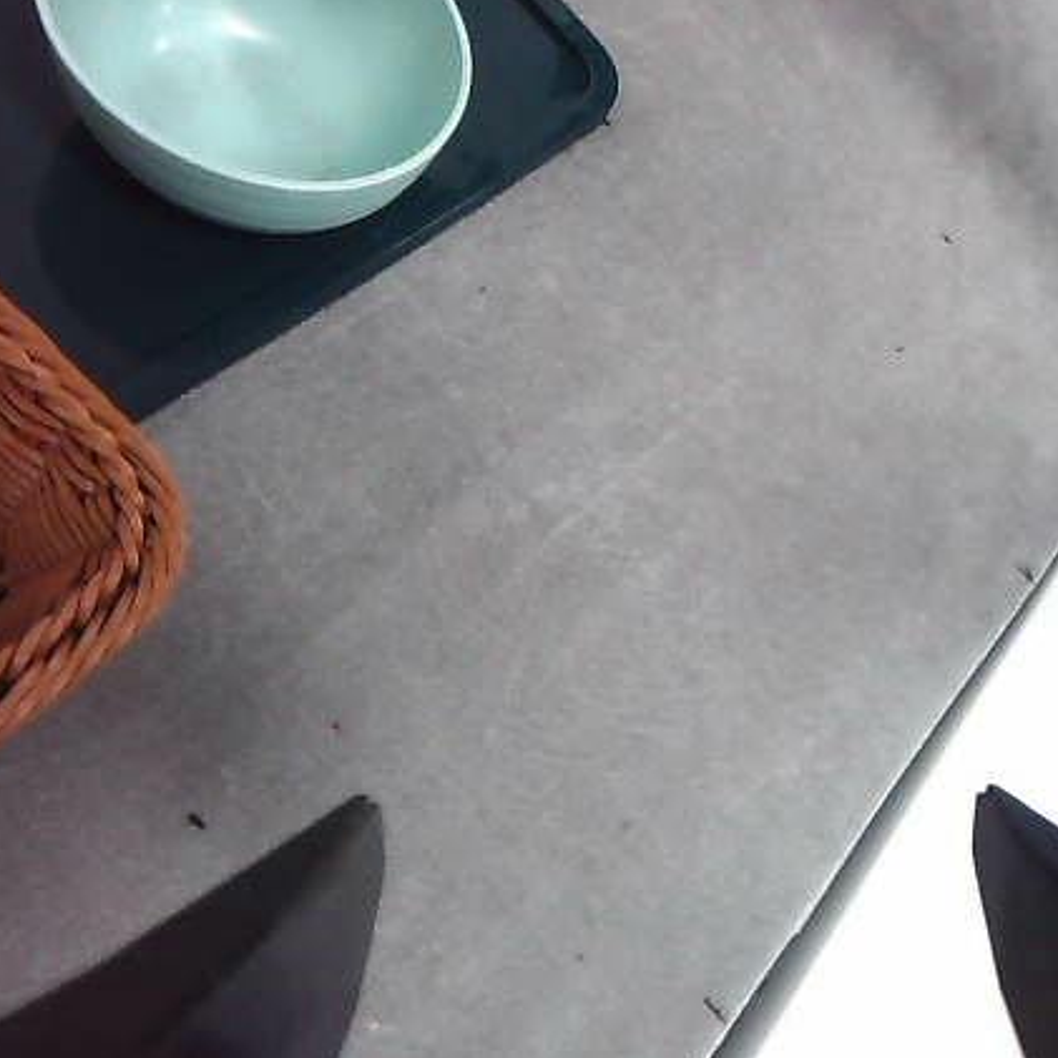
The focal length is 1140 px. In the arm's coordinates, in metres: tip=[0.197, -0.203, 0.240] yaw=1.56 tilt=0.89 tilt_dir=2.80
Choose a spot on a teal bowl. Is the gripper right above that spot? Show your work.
Teal bowl: pixel (275, 84)
Where the gripper would land: (380, 1009)
Error right in the picture ~ -0.071 m
Error up in the picture ~ 0.287 m
Picture right, in the arm's axes = (cos(yaw), sin(yaw)) = (cos(1.56), sin(1.56)) = (0.011, 1.000)
Picture up, in the arm's axes = (-sin(yaw), cos(yaw)) = (-1.000, 0.011)
Move = error right * picture right + error up * picture up = -0.071 * (0.011, 1.000) + 0.287 * (-1.000, 0.011) = (-0.288, -0.068) m
New position = tip + move = (0.197, -0.203) + (-0.288, -0.068) = (-0.091, -0.271) m
Length of the move = sqrt((-0.288)**2 + (-0.068)**2) = 0.296 m
Lined up (within 0.02 m)? 0.296 >= 0.02, so no
